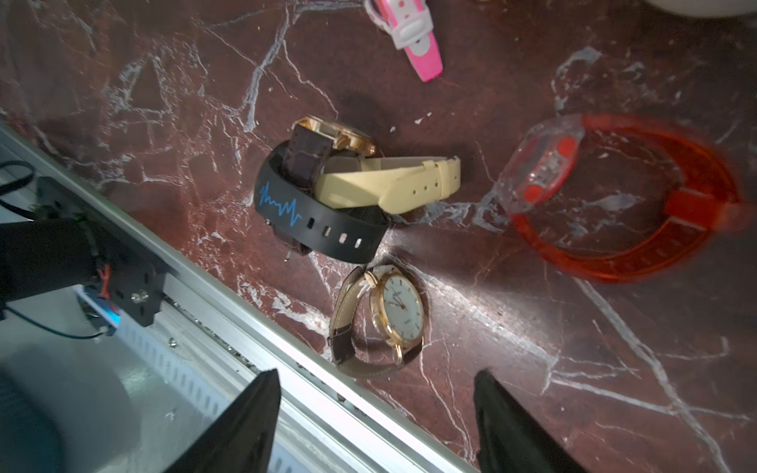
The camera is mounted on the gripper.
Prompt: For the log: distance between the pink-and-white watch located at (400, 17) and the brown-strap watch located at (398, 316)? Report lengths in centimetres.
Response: 13.3

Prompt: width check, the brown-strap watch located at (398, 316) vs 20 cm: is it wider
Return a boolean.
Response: false

